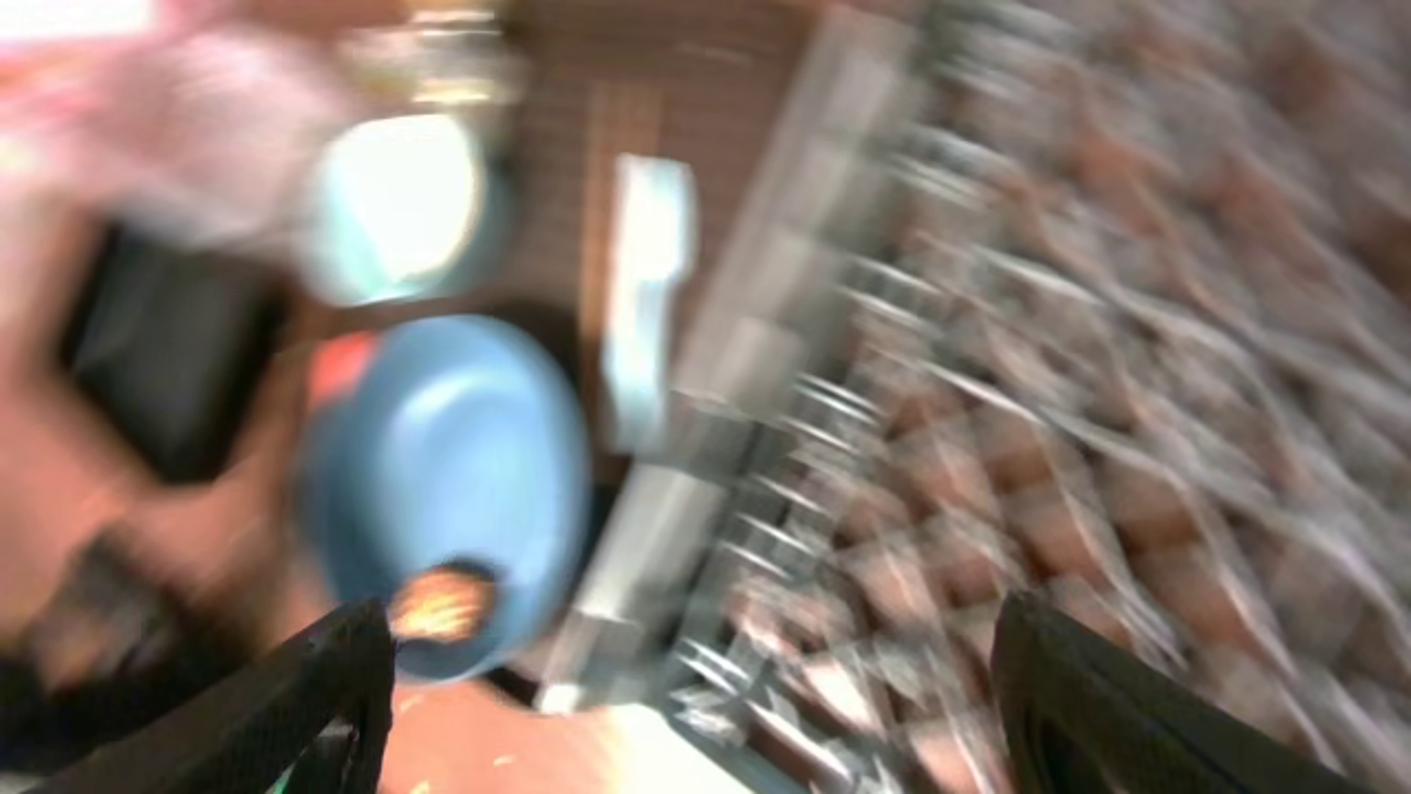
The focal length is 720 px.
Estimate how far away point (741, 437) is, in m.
0.32
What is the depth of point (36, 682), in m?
0.48
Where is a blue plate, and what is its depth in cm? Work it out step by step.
Position in the image: (444, 484)
Opposite edges: (336, 591), (571, 391)
Span in pixels = sqrt((571 - 336)**2 + (591 - 391)**2) = 309 px
Actual span ~ 19.4 cm
Depth = focal length * actual span / span in pixels = 720 * 19.4 / 309 = 45.2 cm
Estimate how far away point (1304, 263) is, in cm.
26.7
